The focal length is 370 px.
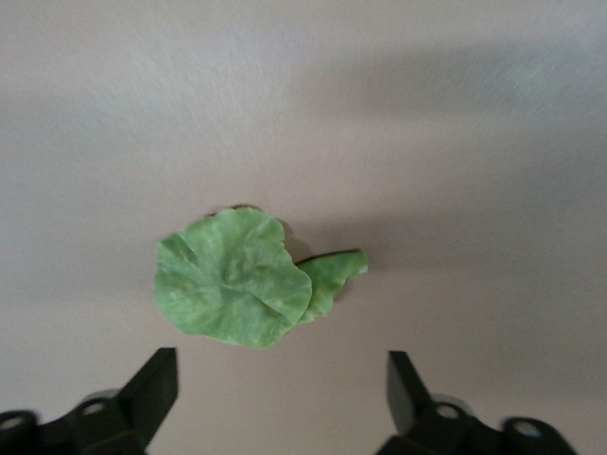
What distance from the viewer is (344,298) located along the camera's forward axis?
0.856 ft

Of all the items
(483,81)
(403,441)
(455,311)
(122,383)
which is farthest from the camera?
(122,383)

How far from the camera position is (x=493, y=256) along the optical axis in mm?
241

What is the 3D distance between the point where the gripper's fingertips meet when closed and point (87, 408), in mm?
78

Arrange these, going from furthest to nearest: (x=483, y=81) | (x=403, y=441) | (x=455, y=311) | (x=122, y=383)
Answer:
1. (x=122, y=383)
2. (x=455, y=311)
3. (x=483, y=81)
4. (x=403, y=441)

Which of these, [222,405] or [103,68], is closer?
[103,68]

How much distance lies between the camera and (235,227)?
24.1cm

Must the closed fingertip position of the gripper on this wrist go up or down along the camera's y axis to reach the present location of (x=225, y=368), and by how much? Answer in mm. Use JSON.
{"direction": "down", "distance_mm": 46}

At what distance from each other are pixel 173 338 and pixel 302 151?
0.176m

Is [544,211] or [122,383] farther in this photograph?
[122,383]

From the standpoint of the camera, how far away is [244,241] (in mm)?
243

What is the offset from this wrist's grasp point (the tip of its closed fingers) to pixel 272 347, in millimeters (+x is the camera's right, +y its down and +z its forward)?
(-15, 26, 116)

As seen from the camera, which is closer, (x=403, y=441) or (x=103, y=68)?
(x=403, y=441)

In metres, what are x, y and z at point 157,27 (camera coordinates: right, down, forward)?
(-0.084, -0.115, 0.206)

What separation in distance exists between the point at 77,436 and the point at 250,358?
7.57 inches

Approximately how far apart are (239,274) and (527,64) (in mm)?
212

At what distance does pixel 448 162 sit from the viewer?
0.222 metres

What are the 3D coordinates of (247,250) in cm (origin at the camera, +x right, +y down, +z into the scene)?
(-3.9, 1.3, 24.4)

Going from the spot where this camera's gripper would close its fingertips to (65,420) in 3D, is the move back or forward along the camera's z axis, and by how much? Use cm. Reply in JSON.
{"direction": "back", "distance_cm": 5.4}

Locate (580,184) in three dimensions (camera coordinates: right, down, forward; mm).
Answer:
(166, -29, 221)

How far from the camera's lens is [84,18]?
20.7cm

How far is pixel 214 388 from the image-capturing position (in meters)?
0.298

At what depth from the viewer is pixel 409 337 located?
0.268 metres

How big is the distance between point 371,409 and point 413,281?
120 millimetres

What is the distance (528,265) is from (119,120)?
0.279m

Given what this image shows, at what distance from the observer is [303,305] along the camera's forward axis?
24.4 centimetres

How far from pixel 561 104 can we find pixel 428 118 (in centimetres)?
7.3
